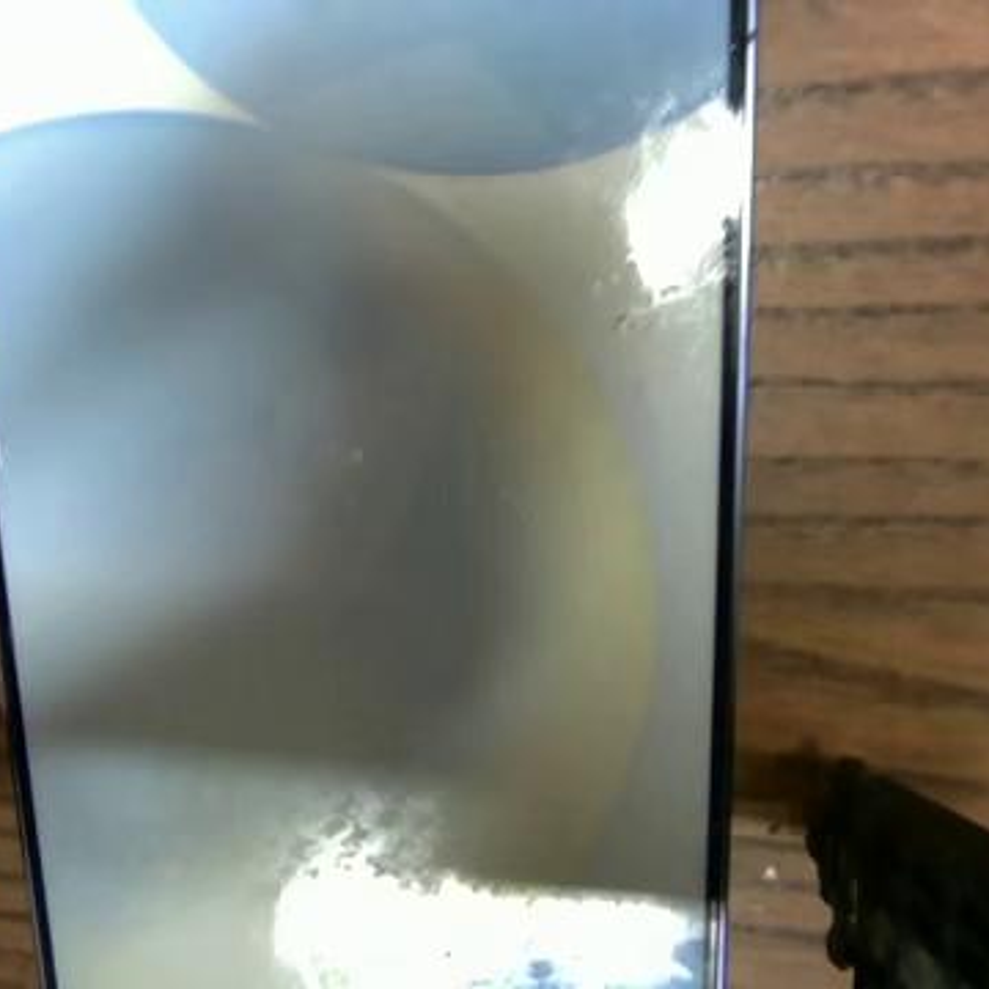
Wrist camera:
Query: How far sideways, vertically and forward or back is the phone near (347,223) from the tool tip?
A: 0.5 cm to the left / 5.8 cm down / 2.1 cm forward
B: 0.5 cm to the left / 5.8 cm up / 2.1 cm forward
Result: B
